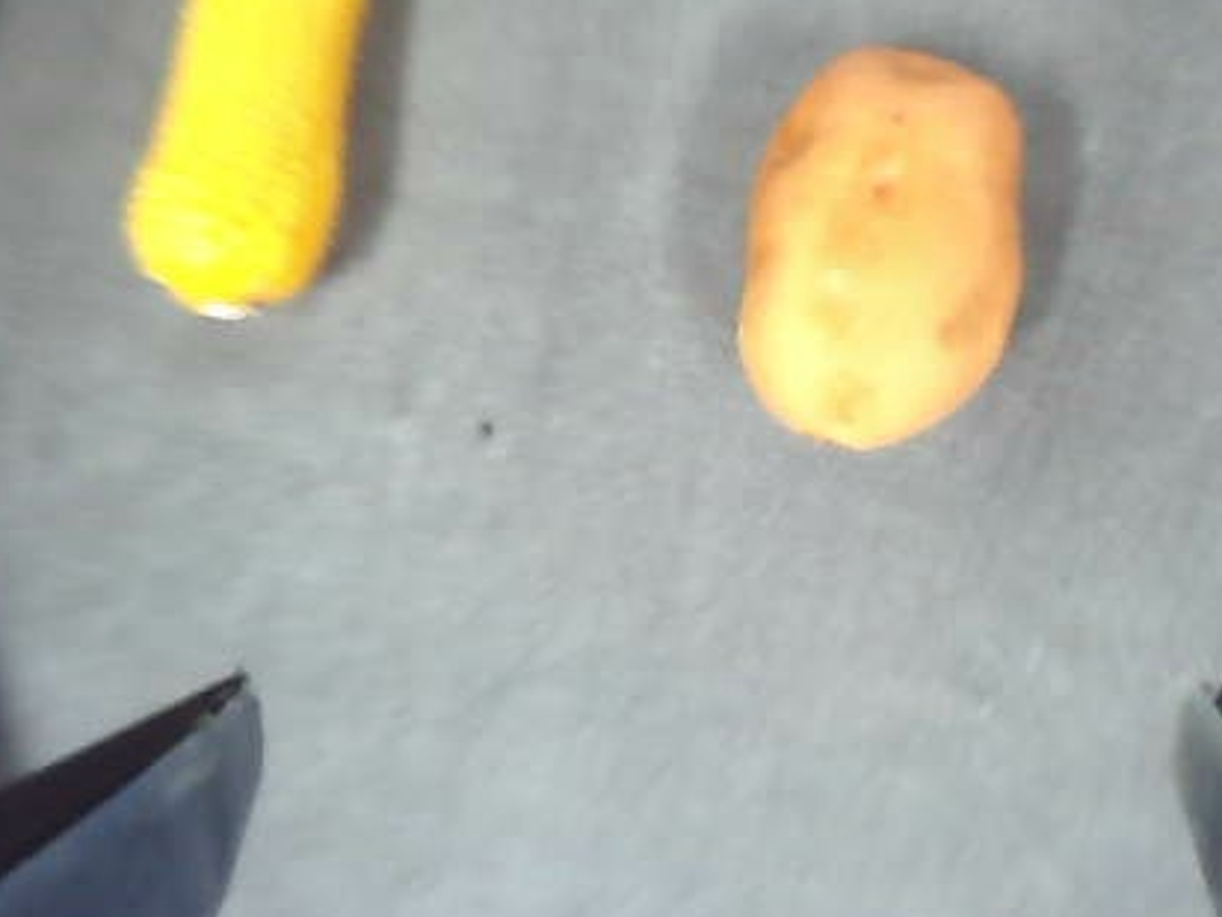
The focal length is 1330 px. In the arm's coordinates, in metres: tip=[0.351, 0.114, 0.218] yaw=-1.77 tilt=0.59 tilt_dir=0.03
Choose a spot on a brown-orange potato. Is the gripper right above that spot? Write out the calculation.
Brown-orange potato: at (883, 244)
Where the gripper would land: (855, 722)
Error right in the picture: about 0.009 m
Error up in the picture: about 0.100 m
Picture right, in the arm's axes = (cos(yaw), sin(yaw)) = (cos(-1.77), sin(-1.77)) = (-0.198, -0.980)
Picture up, in the arm's axes = (-sin(yaw), cos(yaw)) = (0.980, -0.198)
Move = error right * picture right + error up * picture up = 0.009 * (-0.198, -0.980) + 0.100 * (0.980, -0.198) = (0.096, -0.029) m
New position = tip + move = (0.351, 0.114) + (0.096, -0.029) = (0.447, 0.085) m
Distance to move = sqrt(0.096^2 + (-0.029)^2) = 0.100 m
Lined up (within 0.02 m)? 0.100 >= 0.02, so no
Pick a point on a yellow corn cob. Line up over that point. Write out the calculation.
Yellow corn cob: at (250, 69)
Where the gripper would land: (855, 722)
Error right in the picture: about -0.146 m
Error up in the picture: about 0.155 m
Picture right, in the arm's axes = (cos(yaw), sin(yaw)) = (cos(-1.77), sin(-1.77)) = (-0.198, -0.980)
Picture up, in the arm's axes = (-sin(yaw), cos(yaw)) = (0.980, -0.198)
Move = error right * picture right + error up * picture up = -0.146 * (-0.198, -0.980) + 0.155 * (0.980, -0.198) = (0.181, 0.112) m
New position = tip + move = (0.351, 0.114) + (0.181, 0.112) = (0.532, 0.226) m
Distance to move = sqrt(0.181^2 + 0.112^2) = 0.213 m
Lined up to begin with (within 0.02 m)? 0.213 >= 0.02, so no
